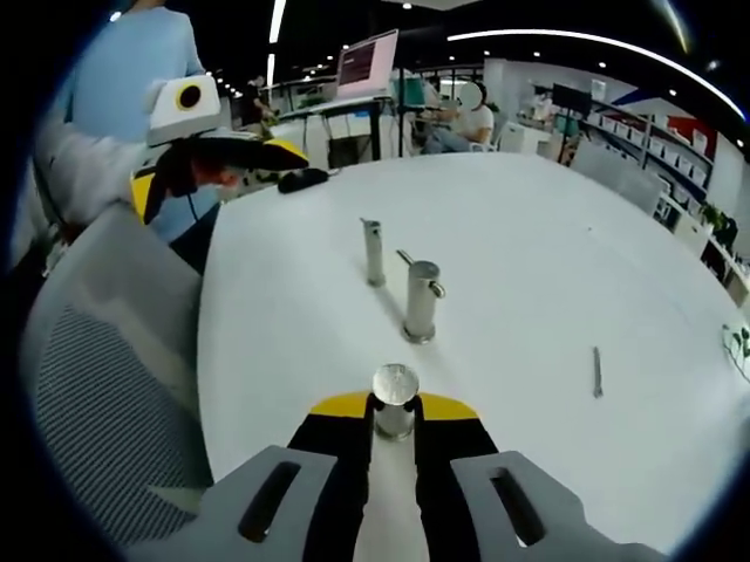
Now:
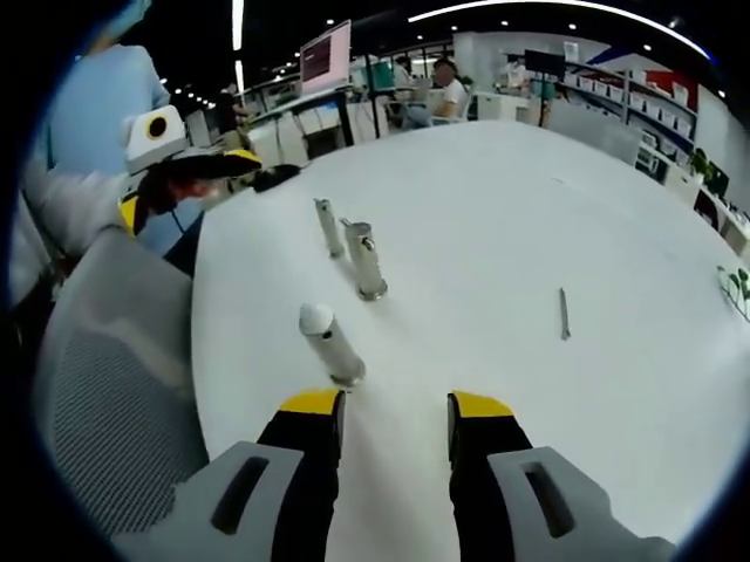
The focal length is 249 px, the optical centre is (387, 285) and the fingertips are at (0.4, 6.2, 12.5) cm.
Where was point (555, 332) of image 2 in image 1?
[587, 389]
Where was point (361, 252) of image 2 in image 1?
[422, 293]
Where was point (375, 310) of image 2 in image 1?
[422, 355]
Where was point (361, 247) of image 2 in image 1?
[425, 289]
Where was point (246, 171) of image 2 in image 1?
[287, 167]
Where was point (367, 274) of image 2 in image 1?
[417, 315]
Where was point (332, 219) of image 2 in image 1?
[379, 245]
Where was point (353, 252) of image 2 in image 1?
[411, 291]
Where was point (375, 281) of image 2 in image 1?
[424, 324]
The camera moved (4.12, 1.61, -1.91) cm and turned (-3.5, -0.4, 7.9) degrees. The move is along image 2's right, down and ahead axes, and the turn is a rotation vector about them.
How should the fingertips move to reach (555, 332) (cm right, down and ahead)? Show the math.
Match in image 1: (587, 389)
Lens distortion: too large to triangulate
Depth by eye ≈ 15.9 cm
Right of the camera ≈ 13.1 cm
Down from the camera ≈ 3.6 cm
Offset = (right, down, depth) - fingertips = (13.1, 3.6, 15.9) - (0.4, 6.2, 12.5) = (12.7, -2.6, 3.4) cm
Is that point where the fingertips would close? no
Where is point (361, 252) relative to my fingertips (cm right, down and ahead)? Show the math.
Match in image 1: (422, 293)
Lens distortion: small
With the camera's turn undone = (422, 293) rotated by (3.5, 0.4, -7.9) degrees = (424, 273)
Shift in x = 424 - 361 = 63 px
Pixels from centre = 424 - 387 = 37 px
Depth = (focal length * move right - pixels from centre * move ahead) / shift = (249 * 4.12 - 37 * (-1.91)) / 63 = (1025.88 - (-70.67)) / 63 = 1096.55 / 63 = 17.4 cm
Right of the camera = (x - centre x) * depth / focal length = (361 - 387) * 17.4 / 249 = -1.8 cm
Down from the camera = (y - centre y) * depth / focal length = (252 - 285) * 17.4 / 249 = -2.3 cm
Offset = (right, down, depth) - fingertips = (-1.8, -2.3, 17.4) - (0.4, 6.2, 12.5) = (-2.2, -8.5, 4.9) cm
Is that point where the fingertips would close? no
